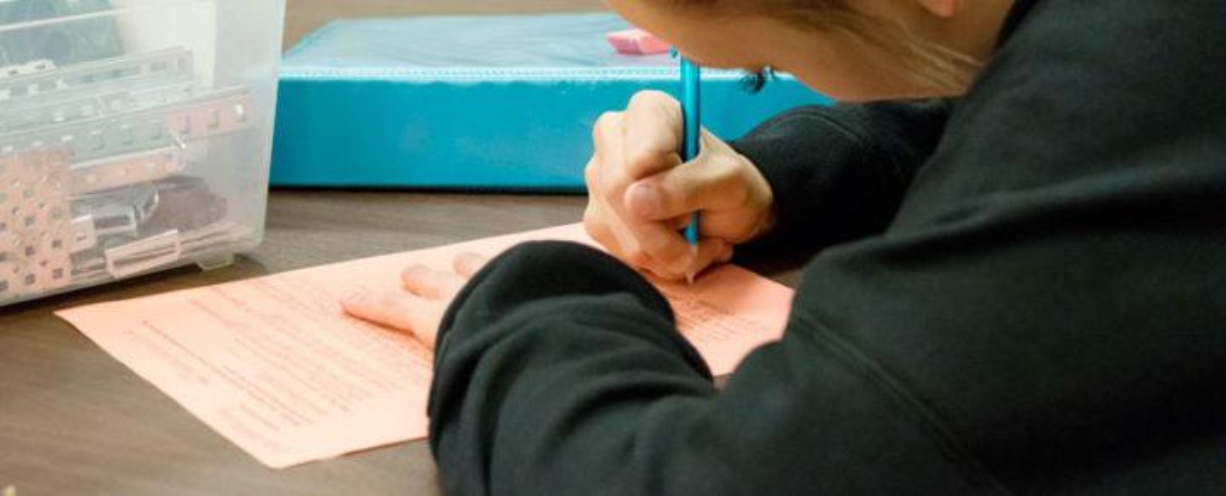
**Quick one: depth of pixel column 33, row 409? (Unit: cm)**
104.8

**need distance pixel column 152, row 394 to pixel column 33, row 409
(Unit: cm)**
5.7

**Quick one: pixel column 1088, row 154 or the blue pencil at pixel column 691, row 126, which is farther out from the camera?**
blue pencil at pixel column 691, row 126

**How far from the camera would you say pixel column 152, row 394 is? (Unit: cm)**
105.4

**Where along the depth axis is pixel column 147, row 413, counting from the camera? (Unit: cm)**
103.6

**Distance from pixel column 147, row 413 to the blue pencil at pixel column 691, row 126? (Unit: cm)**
34.5

